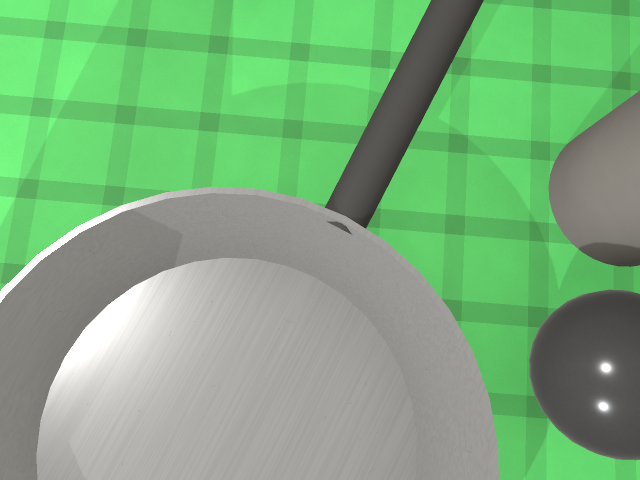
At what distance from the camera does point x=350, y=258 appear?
27.0 centimetres
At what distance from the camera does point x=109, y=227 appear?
25.6 centimetres
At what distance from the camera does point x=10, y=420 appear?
26.3 centimetres
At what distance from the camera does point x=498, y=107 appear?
31.5 centimetres
